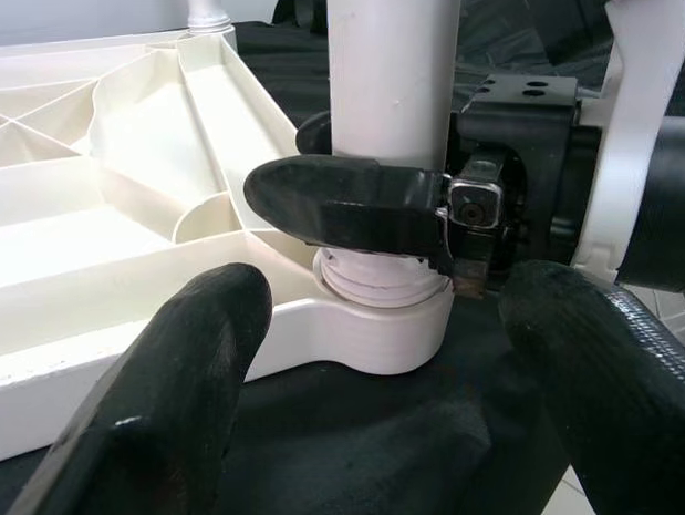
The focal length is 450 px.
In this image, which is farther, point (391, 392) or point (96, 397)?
point (391, 392)

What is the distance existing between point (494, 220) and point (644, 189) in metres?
0.032

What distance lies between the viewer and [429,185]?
101mm

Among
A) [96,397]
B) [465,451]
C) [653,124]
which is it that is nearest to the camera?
[96,397]

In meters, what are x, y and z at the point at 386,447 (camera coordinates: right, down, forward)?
(0.013, 0.055, 0.130)

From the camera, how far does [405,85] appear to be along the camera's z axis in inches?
4.07

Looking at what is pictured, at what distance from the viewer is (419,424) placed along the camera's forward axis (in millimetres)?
135

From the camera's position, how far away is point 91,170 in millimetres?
200

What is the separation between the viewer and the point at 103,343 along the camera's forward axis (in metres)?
0.119

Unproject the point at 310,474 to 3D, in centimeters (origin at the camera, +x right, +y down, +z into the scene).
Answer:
(-0.9, 6.0, 12.4)

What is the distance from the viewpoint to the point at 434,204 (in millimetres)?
100

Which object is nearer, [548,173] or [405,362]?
[548,173]

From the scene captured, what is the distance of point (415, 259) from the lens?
0.390 ft

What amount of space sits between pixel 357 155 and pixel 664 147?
67 millimetres

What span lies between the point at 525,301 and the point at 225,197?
0.385 feet

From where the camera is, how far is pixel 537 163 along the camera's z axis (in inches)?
4.05

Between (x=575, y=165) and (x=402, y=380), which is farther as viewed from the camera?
(x=402, y=380)

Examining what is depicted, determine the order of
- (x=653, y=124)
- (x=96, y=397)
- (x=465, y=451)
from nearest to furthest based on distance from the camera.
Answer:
(x=96, y=397), (x=653, y=124), (x=465, y=451)

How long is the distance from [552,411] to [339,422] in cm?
7.5

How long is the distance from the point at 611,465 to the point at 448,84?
0.283 ft

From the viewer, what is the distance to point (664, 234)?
9.6cm

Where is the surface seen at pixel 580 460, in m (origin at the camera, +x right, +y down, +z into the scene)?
(0.037, 0.031, 0.069)

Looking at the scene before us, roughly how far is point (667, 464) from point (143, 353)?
0.228 feet
